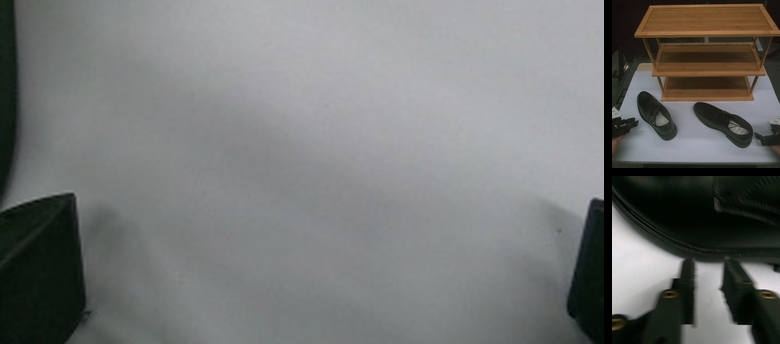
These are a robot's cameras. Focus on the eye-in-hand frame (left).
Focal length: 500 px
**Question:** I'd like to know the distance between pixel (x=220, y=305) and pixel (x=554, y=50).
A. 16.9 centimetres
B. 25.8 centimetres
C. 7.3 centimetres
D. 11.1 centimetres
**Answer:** D

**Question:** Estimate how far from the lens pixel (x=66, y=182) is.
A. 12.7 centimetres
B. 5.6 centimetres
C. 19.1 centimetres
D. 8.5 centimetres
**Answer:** A

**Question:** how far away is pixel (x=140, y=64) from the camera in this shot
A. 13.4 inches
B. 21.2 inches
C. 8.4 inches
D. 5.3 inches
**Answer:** D

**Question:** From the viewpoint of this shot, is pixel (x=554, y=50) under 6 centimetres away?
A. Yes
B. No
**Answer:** B

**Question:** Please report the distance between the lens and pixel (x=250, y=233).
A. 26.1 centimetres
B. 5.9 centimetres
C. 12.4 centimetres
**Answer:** C

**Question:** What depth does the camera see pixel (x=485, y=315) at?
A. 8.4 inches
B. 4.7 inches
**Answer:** B

